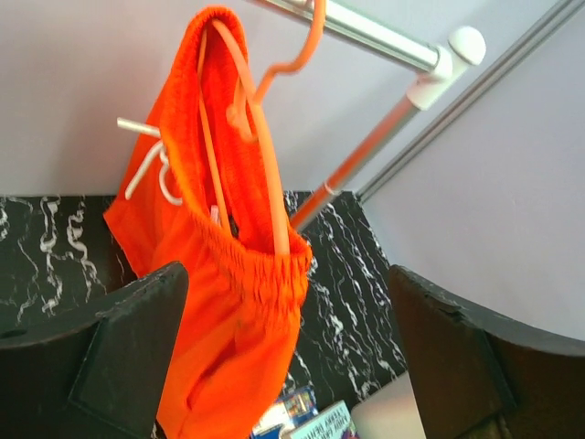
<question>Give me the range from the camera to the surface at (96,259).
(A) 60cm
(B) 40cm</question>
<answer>A</answer>
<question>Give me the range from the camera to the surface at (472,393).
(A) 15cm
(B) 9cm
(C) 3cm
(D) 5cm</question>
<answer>B</answer>
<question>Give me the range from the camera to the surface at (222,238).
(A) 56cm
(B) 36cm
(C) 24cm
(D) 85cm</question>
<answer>C</answer>
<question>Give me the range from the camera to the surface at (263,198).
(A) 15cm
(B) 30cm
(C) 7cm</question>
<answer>B</answer>
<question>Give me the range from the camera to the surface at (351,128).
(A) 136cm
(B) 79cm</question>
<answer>B</answer>
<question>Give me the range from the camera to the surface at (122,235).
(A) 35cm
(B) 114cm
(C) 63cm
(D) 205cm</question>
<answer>C</answer>
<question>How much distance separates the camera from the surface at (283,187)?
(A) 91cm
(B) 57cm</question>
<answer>A</answer>
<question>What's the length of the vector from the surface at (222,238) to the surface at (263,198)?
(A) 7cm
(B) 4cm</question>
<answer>A</answer>
